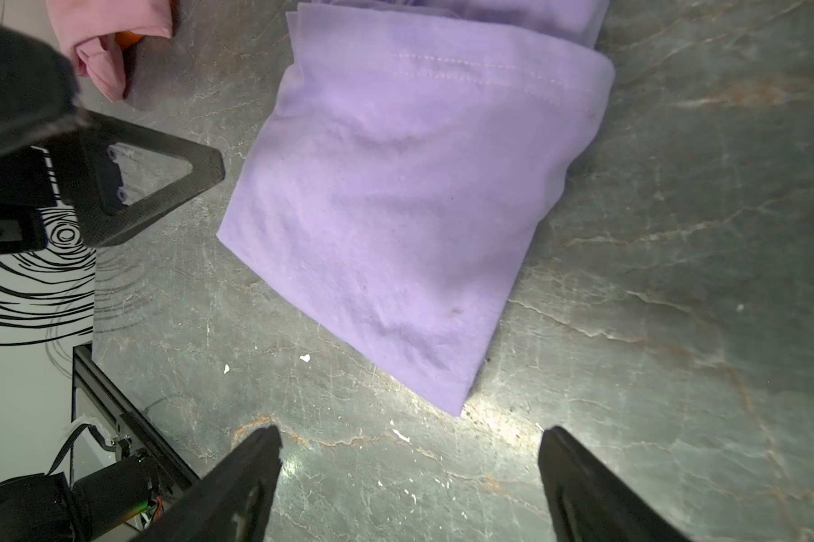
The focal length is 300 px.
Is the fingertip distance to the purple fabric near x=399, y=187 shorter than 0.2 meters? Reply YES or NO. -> YES
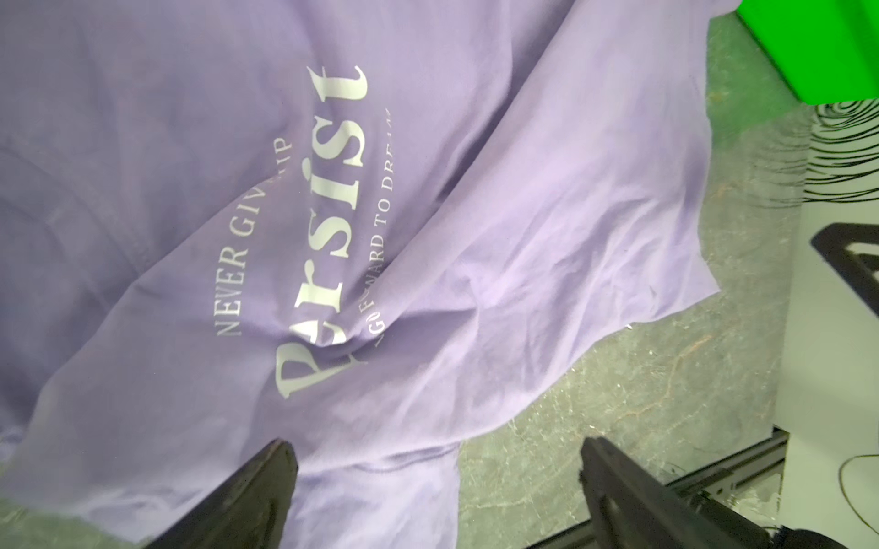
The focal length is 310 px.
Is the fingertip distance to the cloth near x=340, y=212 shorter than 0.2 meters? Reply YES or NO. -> YES
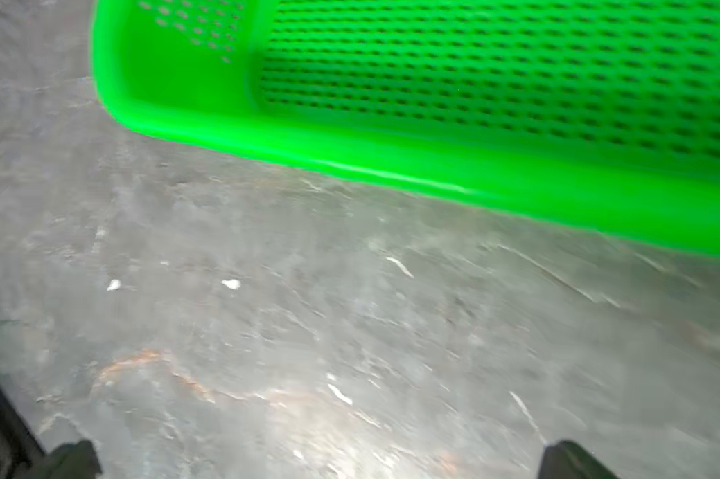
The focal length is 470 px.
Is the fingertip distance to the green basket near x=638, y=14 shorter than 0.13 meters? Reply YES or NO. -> NO
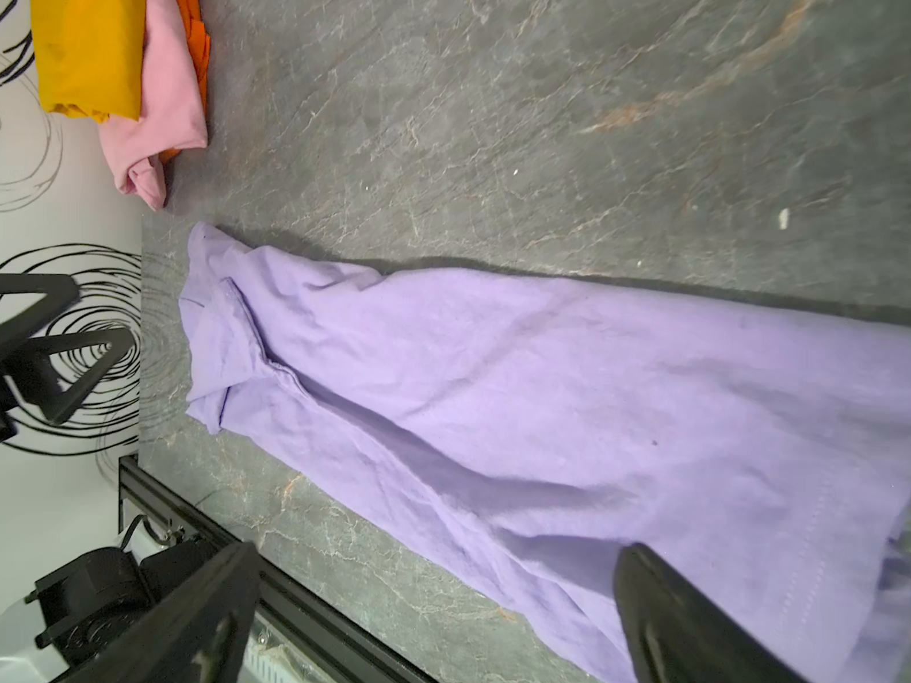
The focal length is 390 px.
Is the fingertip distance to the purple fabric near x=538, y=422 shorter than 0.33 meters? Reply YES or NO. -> YES
